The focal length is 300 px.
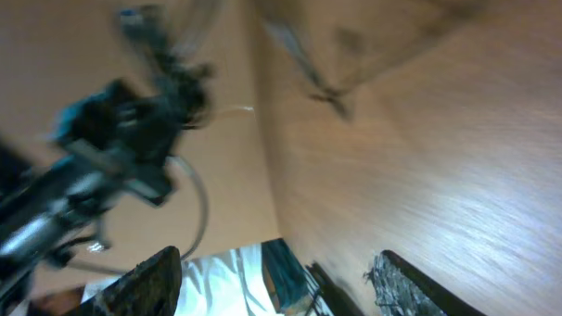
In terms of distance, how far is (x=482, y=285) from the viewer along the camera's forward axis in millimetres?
187

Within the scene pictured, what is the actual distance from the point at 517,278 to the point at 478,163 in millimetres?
65

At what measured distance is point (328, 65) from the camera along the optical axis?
0.349m

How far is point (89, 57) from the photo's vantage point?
77.4cm

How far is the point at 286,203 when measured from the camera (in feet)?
2.446

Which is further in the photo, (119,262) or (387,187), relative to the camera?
(119,262)

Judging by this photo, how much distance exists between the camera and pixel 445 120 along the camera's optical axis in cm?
19.2

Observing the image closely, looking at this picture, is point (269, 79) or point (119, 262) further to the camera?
point (119, 262)

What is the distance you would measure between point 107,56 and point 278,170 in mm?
541

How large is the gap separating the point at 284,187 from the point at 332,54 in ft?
1.465

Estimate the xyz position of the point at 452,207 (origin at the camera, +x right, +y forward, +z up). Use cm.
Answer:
(11.5, 20.1, -3.3)

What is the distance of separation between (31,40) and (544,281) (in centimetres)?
102.6

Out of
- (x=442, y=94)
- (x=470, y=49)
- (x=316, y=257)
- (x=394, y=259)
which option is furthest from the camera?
(x=316, y=257)

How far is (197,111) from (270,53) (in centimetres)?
40.2

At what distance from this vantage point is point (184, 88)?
0.252m

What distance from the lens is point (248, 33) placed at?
813mm

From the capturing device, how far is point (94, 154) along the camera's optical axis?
226 millimetres

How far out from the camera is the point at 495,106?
15.6cm

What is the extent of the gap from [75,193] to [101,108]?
0.071 metres

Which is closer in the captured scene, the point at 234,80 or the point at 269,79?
the point at 269,79

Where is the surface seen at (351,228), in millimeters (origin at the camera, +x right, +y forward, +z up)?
(88, 378, -88)

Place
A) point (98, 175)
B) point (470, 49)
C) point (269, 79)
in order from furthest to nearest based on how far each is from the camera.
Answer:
point (269, 79)
point (98, 175)
point (470, 49)

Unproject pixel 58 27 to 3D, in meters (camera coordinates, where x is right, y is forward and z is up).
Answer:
(-0.565, 0.753, 0.333)
